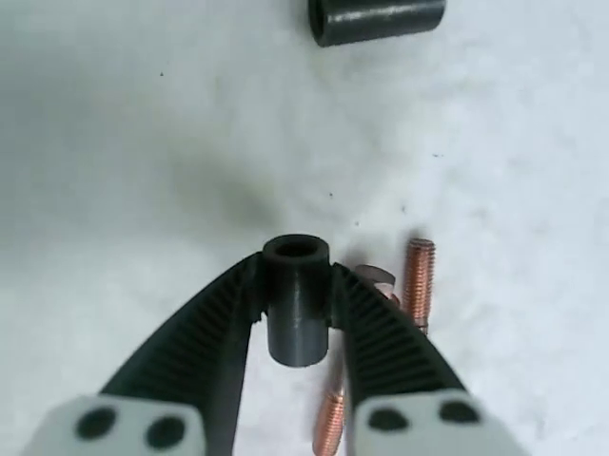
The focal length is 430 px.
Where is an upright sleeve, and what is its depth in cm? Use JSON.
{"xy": [296, 323], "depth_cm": 12.9}
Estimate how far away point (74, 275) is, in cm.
13.8
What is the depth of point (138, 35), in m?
0.12
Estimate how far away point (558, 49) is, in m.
0.17
